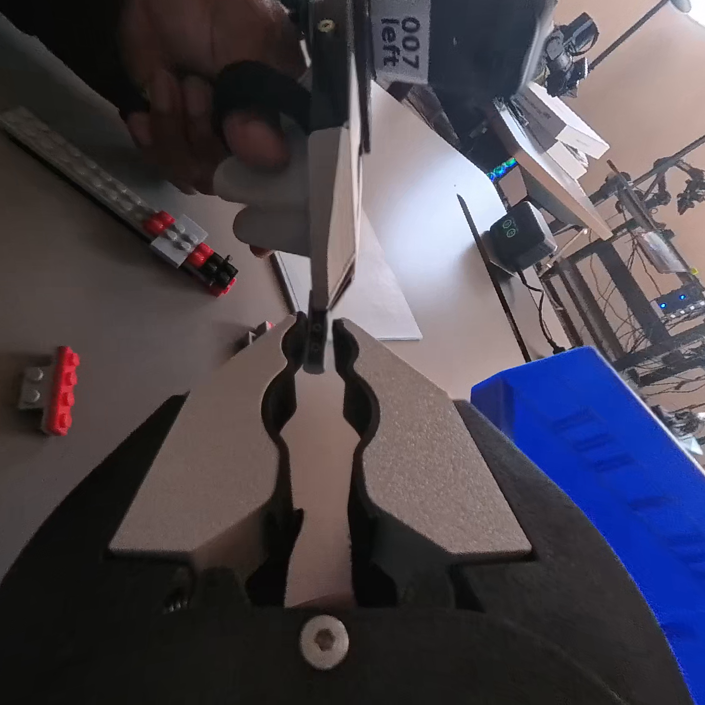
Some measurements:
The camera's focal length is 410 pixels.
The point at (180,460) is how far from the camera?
Approximately 3.0 inches.
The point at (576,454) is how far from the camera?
Approximately 12.0 inches.
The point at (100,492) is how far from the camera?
Approximately 2.7 inches.
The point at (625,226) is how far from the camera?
Approximately 119.5 inches.
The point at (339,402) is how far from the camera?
Approximately 9.5 inches.
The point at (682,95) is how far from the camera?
Approximately 135.9 inches.
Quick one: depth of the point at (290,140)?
Approximately 6.5 inches.
